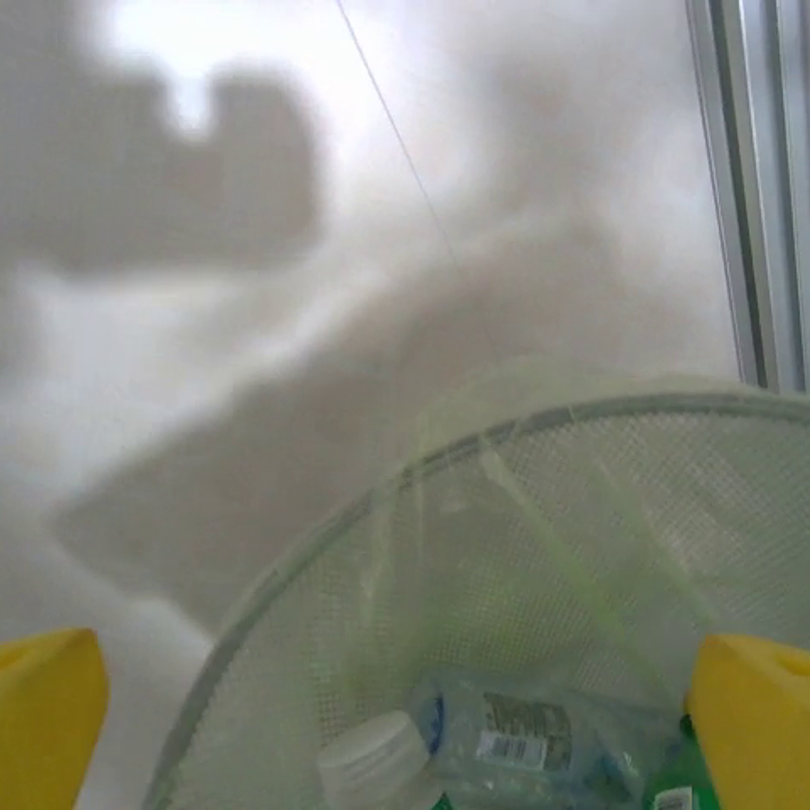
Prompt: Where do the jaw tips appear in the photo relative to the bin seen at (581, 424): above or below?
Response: Below

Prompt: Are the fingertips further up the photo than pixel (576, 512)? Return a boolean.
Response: False

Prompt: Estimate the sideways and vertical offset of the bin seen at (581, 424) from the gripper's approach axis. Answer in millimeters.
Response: 70 to the right, then 40 down

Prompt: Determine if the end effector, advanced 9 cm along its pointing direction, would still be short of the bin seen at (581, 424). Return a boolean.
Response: True

